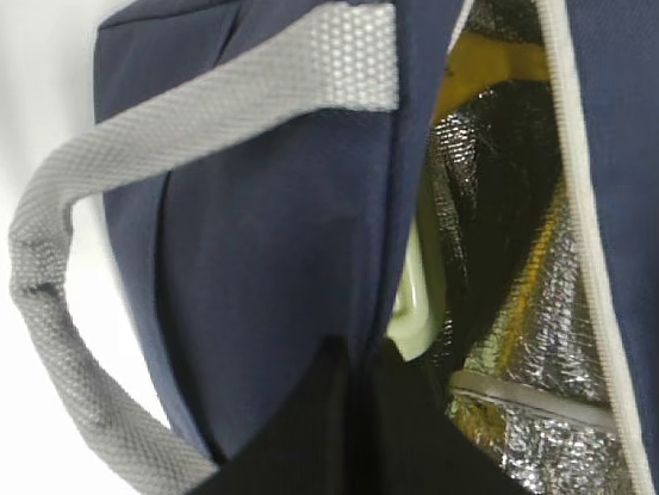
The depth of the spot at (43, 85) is 27.3 cm.
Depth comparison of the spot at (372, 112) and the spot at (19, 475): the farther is the spot at (19, 475).
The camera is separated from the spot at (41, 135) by 27.3 cm.
